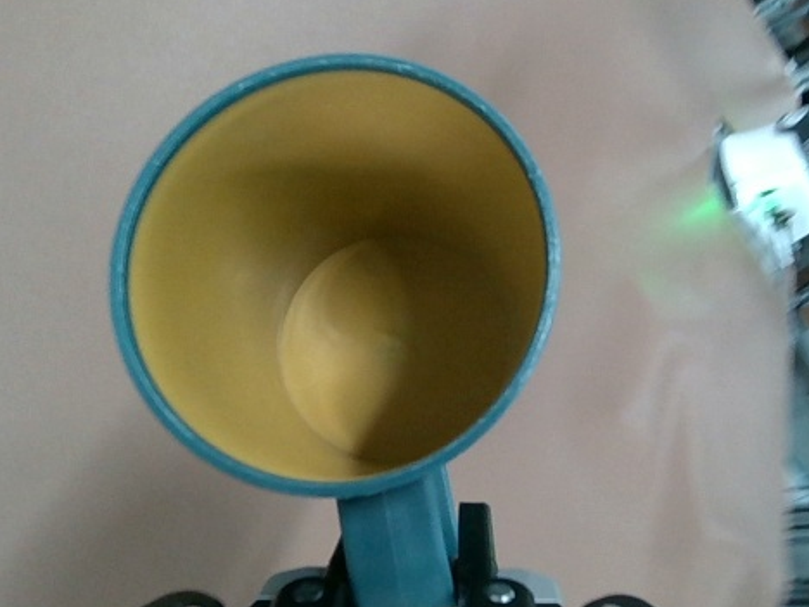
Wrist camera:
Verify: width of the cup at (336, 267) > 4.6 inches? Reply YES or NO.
NO
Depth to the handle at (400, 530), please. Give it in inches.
5.0 inches
